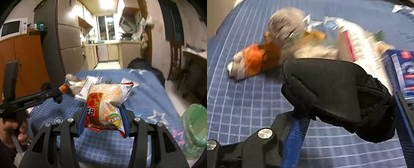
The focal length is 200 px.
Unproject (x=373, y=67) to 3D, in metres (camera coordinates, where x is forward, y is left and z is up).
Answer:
(0.242, -0.080, 0.020)

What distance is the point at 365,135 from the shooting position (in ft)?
0.371

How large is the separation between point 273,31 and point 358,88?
0.178 metres

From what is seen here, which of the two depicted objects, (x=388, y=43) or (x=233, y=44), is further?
(x=388, y=43)

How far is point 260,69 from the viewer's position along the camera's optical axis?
0.904ft

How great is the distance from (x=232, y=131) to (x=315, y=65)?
163mm

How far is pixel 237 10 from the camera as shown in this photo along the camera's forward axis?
416mm

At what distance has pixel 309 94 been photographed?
3.87 inches

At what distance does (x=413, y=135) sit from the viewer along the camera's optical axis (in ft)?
0.245

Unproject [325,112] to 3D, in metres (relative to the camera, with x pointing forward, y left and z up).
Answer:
(0.095, -0.007, -0.014)

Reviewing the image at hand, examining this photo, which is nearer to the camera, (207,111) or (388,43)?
(207,111)

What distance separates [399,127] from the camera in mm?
93

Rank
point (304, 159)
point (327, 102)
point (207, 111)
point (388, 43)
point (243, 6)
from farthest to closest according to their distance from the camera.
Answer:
point (243, 6), point (388, 43), point (207, 111), point (304, 159), point (327, 102)

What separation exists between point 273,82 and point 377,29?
0.271 m

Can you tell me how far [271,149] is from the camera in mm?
80

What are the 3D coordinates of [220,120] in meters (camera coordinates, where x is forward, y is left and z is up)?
(0.227, 0.114, -0.049)

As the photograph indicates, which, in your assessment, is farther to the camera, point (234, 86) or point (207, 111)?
point (234, 86)

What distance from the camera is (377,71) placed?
241 mm

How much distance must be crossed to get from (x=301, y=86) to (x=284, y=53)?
0.171m

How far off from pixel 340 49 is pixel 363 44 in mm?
35

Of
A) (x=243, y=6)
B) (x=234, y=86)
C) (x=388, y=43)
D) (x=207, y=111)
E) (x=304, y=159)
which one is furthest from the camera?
(x=243, y=6)

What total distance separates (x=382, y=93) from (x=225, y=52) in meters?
0.277

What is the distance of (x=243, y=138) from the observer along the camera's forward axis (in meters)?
0.213
